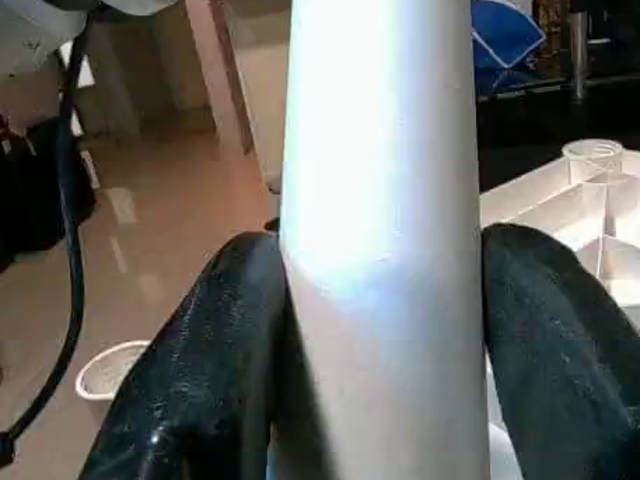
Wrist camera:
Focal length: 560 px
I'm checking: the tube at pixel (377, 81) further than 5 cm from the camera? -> yes
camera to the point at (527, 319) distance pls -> about 8.8 cm
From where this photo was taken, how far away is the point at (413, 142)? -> about 10.1 cm
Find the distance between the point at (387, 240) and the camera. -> about 9.6 cm
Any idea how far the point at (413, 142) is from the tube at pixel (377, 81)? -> about 1.3 cm
